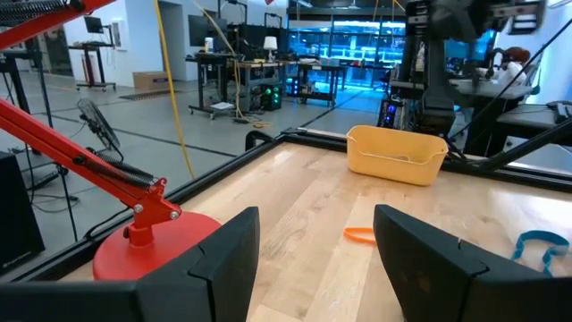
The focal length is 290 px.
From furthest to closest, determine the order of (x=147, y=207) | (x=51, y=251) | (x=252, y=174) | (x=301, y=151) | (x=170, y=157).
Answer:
(x=170, y=157)
(x=51, y=251)
(x=301, y=151)
(x=252, y=174)
(x=147, y=207)

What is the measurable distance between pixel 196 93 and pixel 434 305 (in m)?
5.77

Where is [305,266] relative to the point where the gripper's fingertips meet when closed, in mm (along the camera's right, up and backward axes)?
(10, -104, -239)

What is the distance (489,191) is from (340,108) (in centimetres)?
426.5

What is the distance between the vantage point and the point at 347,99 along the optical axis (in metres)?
5.03

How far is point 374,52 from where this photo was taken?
474.5 centimetres

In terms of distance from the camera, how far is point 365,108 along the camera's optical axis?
470.6 centimetres

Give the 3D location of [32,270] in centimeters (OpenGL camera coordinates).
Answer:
(-25.8, -10.8, -28.9)

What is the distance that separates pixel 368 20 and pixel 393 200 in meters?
4.88

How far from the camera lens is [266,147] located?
0.73m

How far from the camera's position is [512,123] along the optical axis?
1099 millimetres

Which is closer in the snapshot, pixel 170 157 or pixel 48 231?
pixel 48 231

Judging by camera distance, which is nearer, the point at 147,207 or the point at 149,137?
the point at 147,207

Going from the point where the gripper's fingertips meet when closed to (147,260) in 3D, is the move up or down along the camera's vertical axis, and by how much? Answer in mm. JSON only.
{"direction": "down", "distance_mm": 82}

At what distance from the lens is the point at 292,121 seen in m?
4.20

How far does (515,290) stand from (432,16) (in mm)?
495

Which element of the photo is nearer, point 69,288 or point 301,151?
point 69,288

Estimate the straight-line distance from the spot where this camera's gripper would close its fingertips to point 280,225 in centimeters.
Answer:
32.6

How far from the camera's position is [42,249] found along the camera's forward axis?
1553mm

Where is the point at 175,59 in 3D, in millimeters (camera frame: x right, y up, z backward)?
(-2019, 1869, -5158)

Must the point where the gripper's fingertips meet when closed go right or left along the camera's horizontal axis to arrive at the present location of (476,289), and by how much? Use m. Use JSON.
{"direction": "right", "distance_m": 0.027}

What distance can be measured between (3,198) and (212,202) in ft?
5.04

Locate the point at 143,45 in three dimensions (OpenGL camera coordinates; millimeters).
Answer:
(-2687, 2200, -5323)

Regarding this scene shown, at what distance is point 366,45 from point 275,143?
4595mm

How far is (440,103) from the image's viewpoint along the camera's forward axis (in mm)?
657

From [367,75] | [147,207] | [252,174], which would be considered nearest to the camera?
[147,207]

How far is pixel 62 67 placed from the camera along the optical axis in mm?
5028
